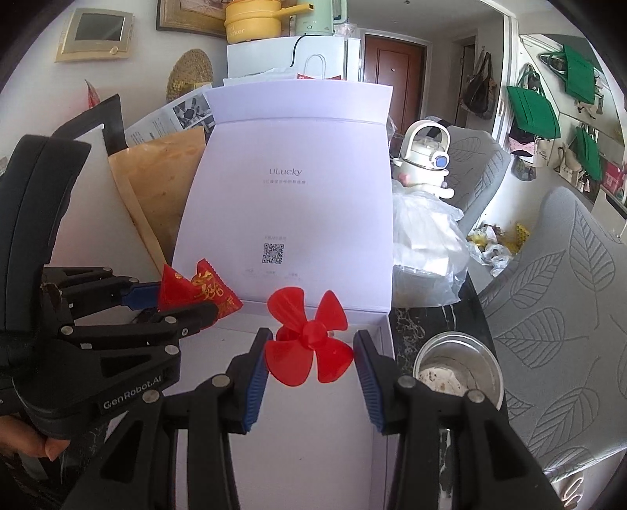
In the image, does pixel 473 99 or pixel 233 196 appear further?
pixel 473 99

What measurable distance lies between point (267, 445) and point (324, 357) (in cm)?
13.3

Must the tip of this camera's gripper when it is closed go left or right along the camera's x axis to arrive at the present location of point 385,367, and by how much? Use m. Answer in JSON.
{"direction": "right", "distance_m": 0.027}

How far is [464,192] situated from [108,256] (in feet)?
2.048

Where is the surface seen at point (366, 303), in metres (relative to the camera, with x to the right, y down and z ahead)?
(0.049, 0.029, 0.211)

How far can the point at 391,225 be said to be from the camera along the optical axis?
22.1 centimetres

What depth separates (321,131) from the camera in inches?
9.76

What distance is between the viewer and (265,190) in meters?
0.235

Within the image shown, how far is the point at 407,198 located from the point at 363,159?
6.6 cm

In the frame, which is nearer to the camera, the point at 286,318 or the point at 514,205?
the point at 286,318

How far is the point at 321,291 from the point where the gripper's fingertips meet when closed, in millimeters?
88

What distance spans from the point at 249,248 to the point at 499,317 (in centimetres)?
41.9

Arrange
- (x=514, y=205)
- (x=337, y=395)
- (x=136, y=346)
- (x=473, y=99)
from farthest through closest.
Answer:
(x=514, y=205) > (x=473, y=99) > (x=337, y=395) > (x=136, y=346)

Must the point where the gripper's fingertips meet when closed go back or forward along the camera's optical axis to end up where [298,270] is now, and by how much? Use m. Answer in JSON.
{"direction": "forward", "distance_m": 0.089}

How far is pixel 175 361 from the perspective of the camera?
0.297ft

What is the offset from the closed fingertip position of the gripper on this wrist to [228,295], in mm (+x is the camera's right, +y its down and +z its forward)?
(-68, -17, 54)

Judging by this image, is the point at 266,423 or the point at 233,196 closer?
the point at 266,423

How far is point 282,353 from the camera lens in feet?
0.343

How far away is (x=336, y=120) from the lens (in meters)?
0.251

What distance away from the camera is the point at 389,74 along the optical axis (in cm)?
256.4

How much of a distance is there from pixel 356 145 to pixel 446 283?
0.180 meters

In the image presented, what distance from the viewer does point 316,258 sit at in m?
0.219

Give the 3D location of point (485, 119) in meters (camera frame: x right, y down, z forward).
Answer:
(1.388, -1.210, 1.255)

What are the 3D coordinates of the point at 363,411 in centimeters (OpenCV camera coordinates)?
(4.8, 12.9, 19.3)

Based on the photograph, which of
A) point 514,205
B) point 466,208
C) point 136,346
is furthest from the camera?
point 514,205

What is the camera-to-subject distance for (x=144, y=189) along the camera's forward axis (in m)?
0.232

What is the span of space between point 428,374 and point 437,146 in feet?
1.148
